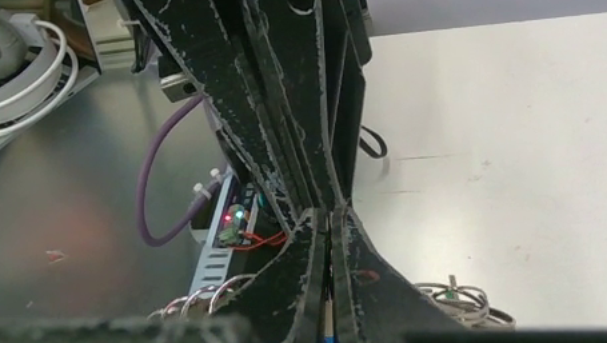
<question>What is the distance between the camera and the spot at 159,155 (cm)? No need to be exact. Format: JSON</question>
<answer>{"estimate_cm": 63}</answer>
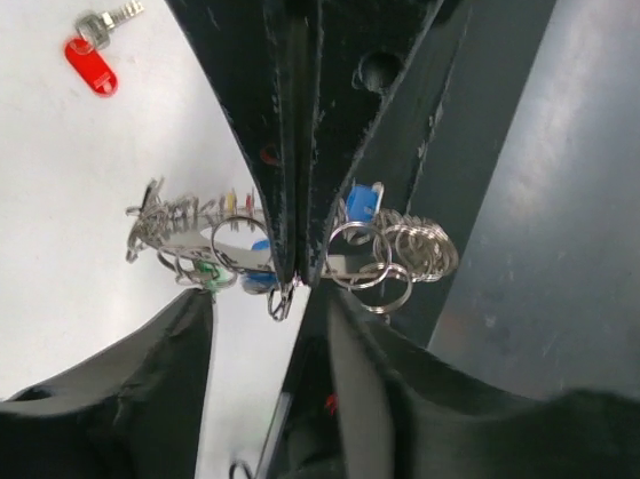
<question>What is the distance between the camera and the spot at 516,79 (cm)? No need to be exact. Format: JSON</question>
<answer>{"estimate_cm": 42}</answer>
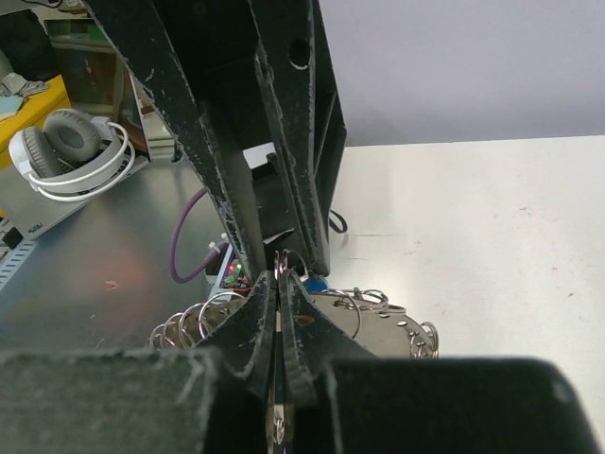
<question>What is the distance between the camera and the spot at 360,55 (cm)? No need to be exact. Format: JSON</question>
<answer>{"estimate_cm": 65}</answer>
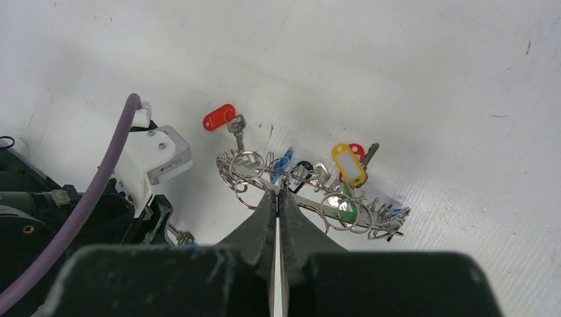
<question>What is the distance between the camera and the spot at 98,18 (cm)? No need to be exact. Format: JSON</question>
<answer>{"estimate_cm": 44}</answer>
